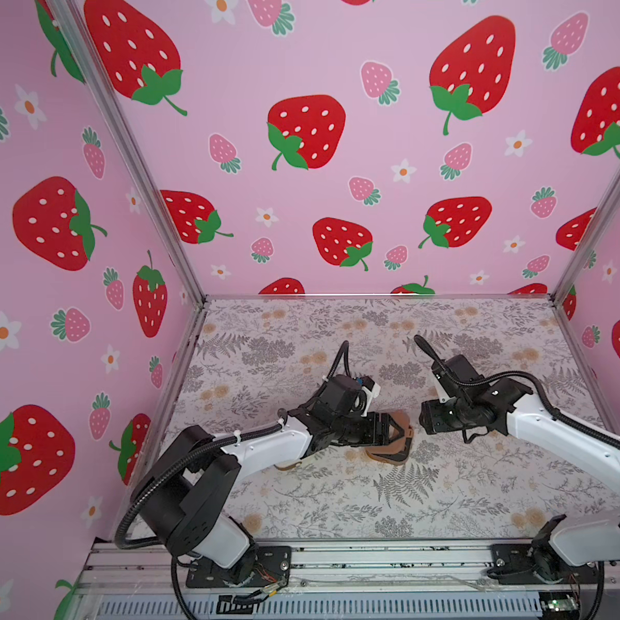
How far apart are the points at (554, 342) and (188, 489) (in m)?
1.04
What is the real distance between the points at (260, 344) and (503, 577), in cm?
81.5
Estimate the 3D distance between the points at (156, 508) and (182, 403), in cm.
59.1
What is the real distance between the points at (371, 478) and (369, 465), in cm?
3.0
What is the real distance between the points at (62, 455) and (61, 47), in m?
0.76
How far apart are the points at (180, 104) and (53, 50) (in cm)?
21.3
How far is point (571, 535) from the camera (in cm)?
60.6
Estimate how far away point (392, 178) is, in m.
0.96
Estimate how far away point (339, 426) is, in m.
0.73
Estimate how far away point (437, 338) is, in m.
1.13
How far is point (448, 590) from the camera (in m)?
0.73
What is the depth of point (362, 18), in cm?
71.9
